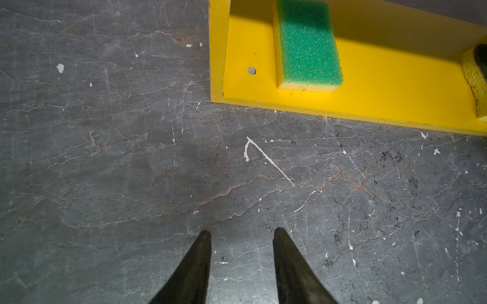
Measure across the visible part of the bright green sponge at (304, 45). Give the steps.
Real size ≈ 7.1 cm
Opposite edges: (274, 48), (335, 43)
Size in the image = √((335 - 274)² + (48 - 43)²) = 61 px
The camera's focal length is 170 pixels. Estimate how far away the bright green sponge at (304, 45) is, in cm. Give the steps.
Depth = focal length · real size / size in the image = 170 · 7.1 / 61 = 19.8 cm
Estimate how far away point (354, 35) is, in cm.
23.6
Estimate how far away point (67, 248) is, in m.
0.136
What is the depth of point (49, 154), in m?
0.151
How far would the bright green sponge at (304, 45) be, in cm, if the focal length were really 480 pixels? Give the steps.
Depth = focal length · real size / size in the image = 480 · 7.1 / 61 = 55.9 cm
